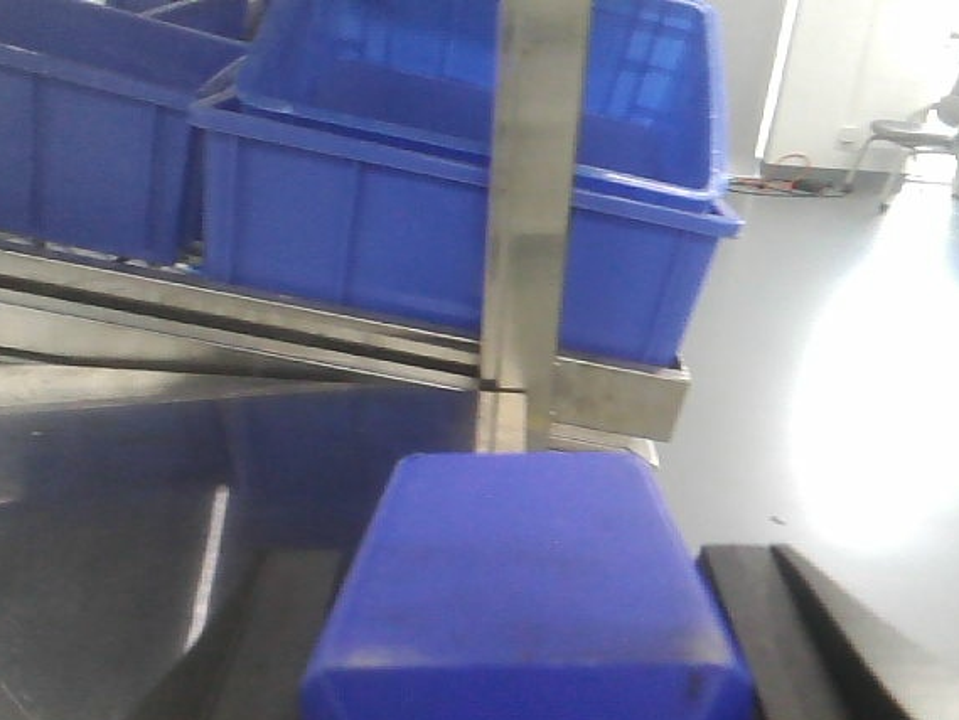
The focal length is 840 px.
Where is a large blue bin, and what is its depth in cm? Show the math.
Position in the image: (528, 648)
Edge pixels: (324, 631), (728, 631)
Size in pixels = 728 − 324 = 404 px
Actual size ≈ 4.0 cm
Depth = focal length × actual size ÷ size in pixels = 840 × 4.0 ÷ 404 = 8.3 cm
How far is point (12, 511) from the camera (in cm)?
52.0
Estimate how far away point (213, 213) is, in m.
0.741
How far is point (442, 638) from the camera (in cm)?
8.0
